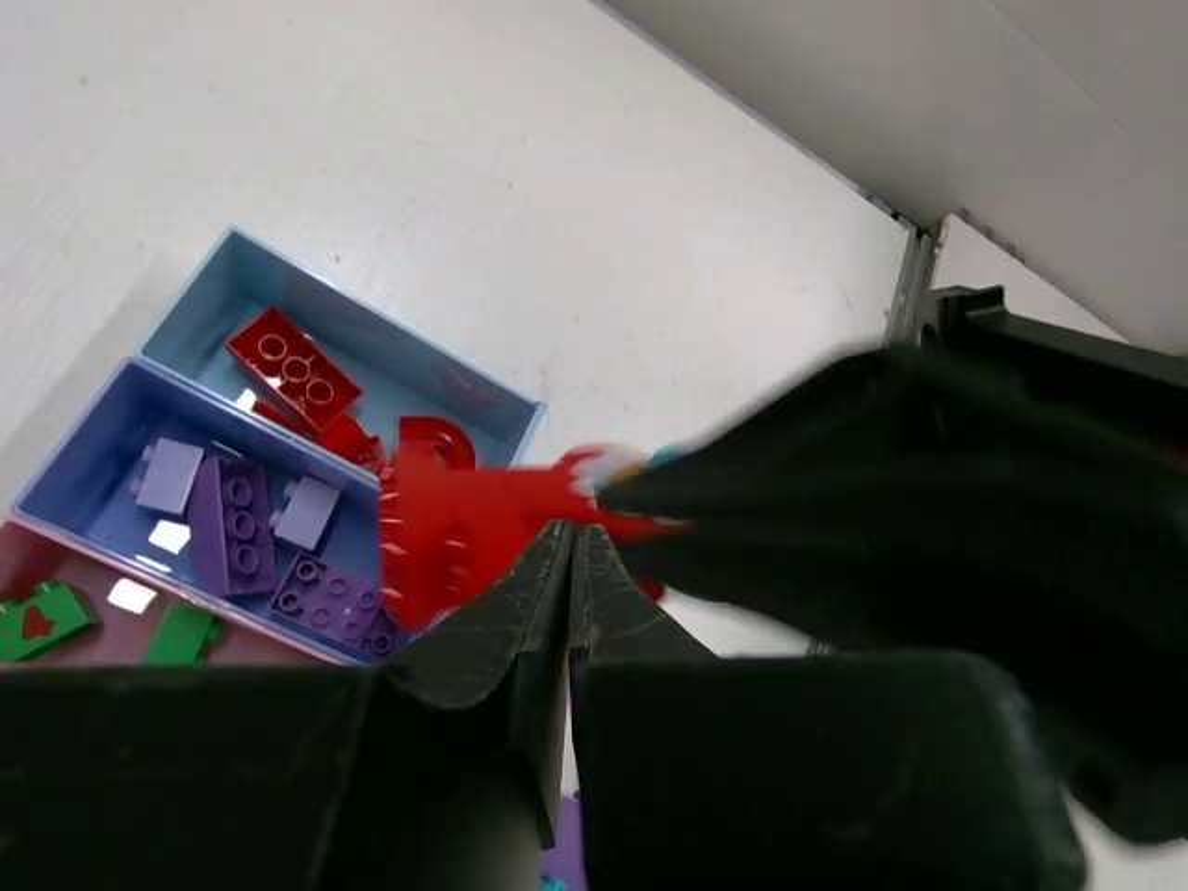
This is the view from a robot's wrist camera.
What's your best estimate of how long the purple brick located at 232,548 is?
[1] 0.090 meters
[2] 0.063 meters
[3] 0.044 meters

2

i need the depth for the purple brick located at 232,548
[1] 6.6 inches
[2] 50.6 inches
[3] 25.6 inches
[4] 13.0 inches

4

